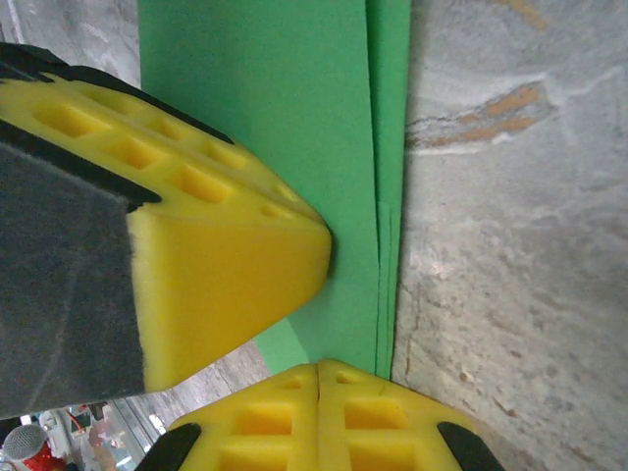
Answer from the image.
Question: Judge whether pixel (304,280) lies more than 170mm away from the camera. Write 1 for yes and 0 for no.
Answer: 0

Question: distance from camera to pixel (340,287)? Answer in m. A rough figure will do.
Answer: about 0.08m

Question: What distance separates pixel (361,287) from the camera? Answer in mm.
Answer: about 77mm

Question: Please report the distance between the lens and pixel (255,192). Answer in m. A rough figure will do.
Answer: about 0.07m

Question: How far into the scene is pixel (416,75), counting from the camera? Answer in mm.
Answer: about 60mm

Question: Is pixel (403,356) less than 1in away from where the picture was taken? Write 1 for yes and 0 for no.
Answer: 0

